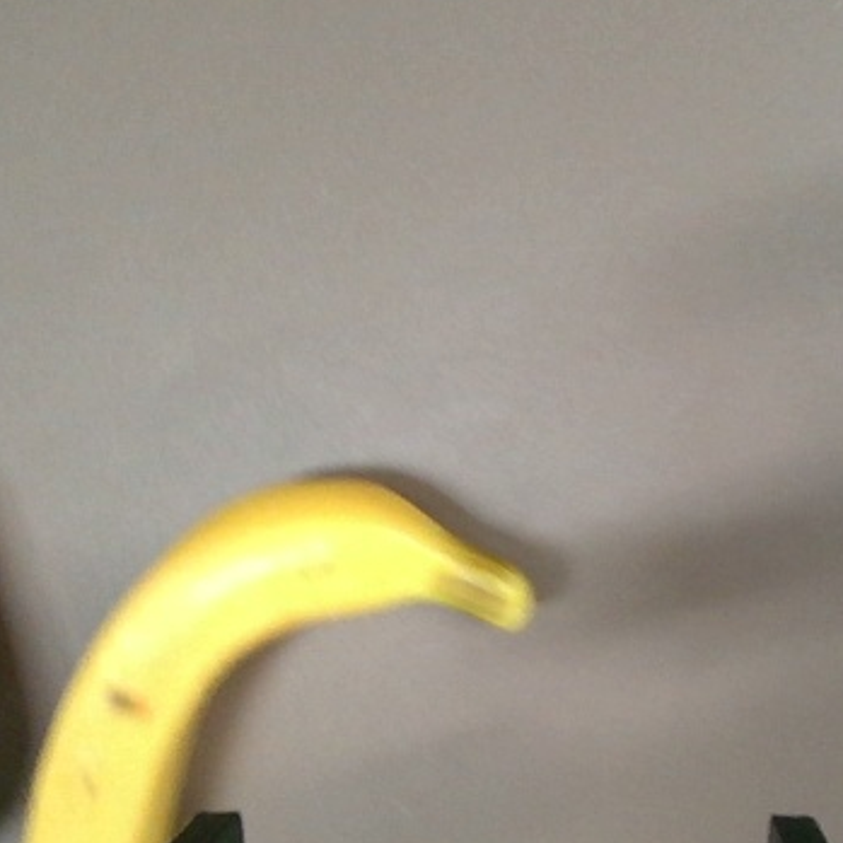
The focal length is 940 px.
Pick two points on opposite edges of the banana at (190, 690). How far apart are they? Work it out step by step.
Actual size ≈ 14.1 cm
Opposite edges: (29, 802), (433, 524)
Size in pixels = √((433 - 29)² + (802 - 524)²) = 490 px
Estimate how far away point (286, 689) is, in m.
0.285
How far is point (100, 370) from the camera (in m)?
0.277
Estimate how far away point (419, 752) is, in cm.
28.3
